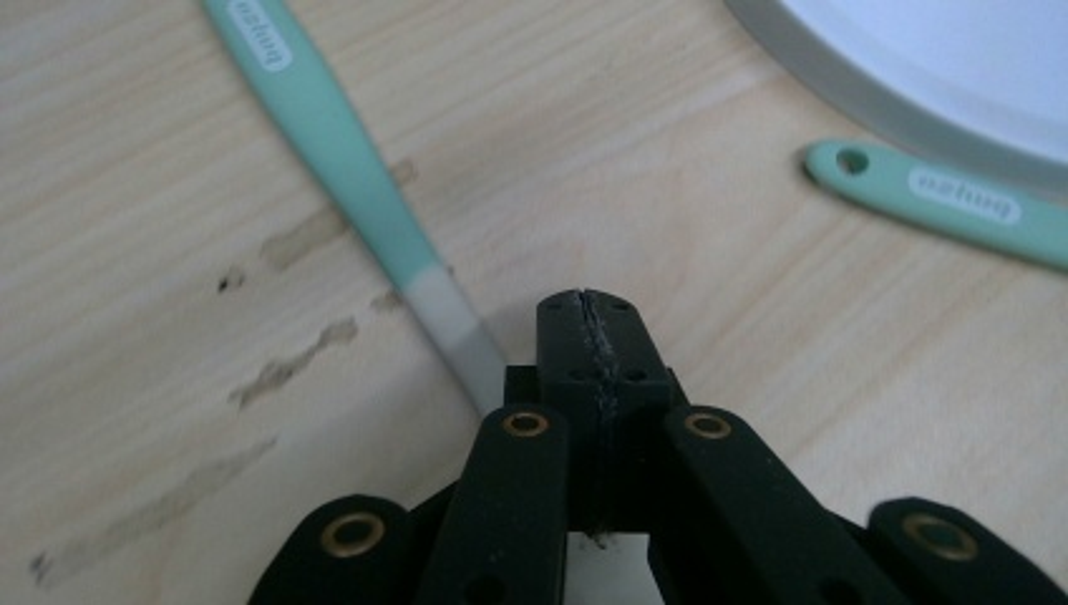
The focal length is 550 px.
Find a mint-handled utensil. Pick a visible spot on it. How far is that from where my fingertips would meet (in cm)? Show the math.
Where the fingertips would meet: at (581, 339), depth ≈ 11.4 cm
Mint-handled utensil: at (275, 56), depth ≈ 13.3 cm
Ahead = object depth - fingertip depth = 13.3 - 11.4 = 1.9 cm
Right of the fingertips ≈ -7.3 cm
Down from the fingertips ≈ -6.8 cm
Straight-line distance = sqrt(ahead^2 + right^2 + down^2) = sqrt(1.9^2 + (-7.3)^2 + (-6.8)^2) = 10.2 cm
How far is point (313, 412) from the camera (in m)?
0.113
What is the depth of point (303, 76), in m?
0.132
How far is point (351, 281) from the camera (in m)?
0.121
